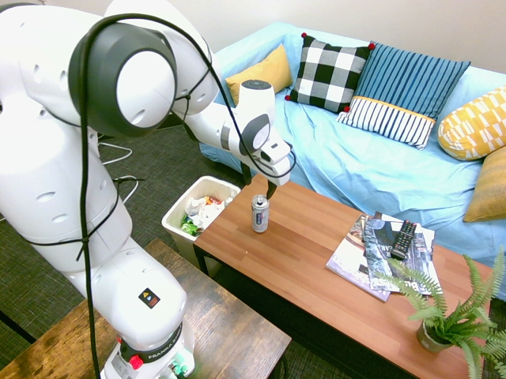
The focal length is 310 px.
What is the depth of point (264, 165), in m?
0.83
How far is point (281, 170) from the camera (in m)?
0.79
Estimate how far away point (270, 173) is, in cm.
82.6
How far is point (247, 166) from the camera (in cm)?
91.5
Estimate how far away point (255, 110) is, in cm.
67.9
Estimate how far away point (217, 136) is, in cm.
68.2
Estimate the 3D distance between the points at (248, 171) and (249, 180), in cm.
3.7
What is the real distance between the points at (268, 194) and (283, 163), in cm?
14.7
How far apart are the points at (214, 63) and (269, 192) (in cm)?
49.1
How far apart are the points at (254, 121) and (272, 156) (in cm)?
12.6
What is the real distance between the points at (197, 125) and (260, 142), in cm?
14.4
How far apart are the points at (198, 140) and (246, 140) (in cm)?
13.0
